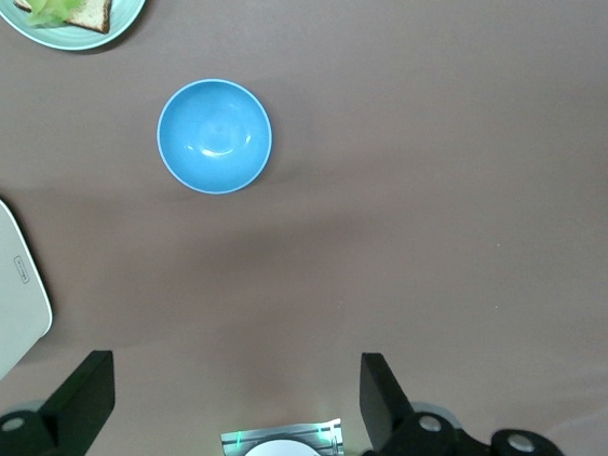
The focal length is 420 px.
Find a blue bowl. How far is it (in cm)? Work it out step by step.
Location: (213, 129)
Endpoints: (173, 95), (255, 177)
Apparent size = √((255 - 173)² + (177 - 95)²) = 116 px
Actual size ≈ 13.4 cm
Distance from the camera = focal length · actual size / apparent size = 420 · 13.4 / 116 = 48.5 cm
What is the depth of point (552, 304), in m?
0.614
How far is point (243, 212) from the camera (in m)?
0.569
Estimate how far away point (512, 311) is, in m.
0.617
